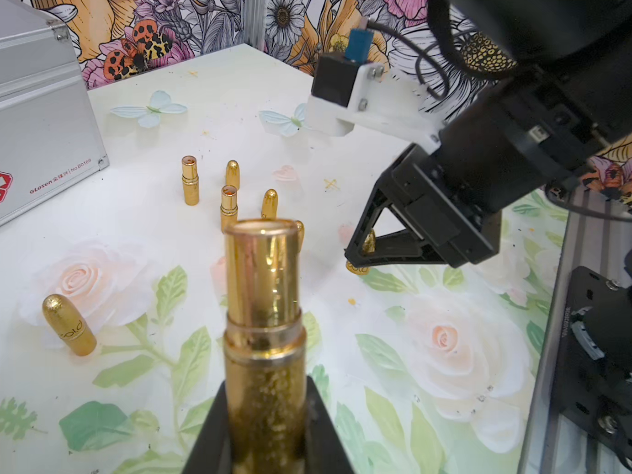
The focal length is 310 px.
What's the camera depth reading for the point at [113, 386] in centimetres? Answer in a sentence. Answer: From the viewpoint of this photo, the point at [113, 386] is 23.6cm away.
Looking at this photo, what's the depth of the point at [113, 361] in centimetres? Answer in a sentence. Answer: In camera coordinates, the point at [113, 361] has a depth of 24.6cm.
From the camera's point of view, is the point at [201, 147] or the point at [366, 358] farther away? Answer in a sentence. Answer: From the camera's viewpoint, the farther of the point at [366, 358] and the point at [201, 147] is the point at [201, 147].
In this photo, does the point at [419, 358] lie less than 60cm from the point the shot was taken from? Answer: yes
Camera-to-point at [365, 470] range in centimetres? Answer in a sentence. Answer: The point at [365, 470] is at a depth of 25.1cm.
If you stretched a string from the point at [113, 386] straight to the point at [201, 147], how long would it be in centimetres? Answer in a sentence. Answer: The point at [201, 147] lies at a distance from the point at [113, 386] of about 32.1cm.
